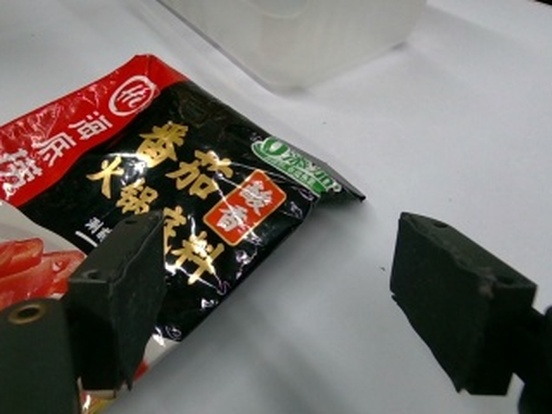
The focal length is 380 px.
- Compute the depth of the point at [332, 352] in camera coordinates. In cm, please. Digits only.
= 14.6
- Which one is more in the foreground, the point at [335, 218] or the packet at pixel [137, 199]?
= packet at pixel [137, 199]
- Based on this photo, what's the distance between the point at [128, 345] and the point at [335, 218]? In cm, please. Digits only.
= 12.9
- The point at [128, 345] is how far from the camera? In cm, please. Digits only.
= 7.2
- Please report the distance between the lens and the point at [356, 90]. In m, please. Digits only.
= 0.247
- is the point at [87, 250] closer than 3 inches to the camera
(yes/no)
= no
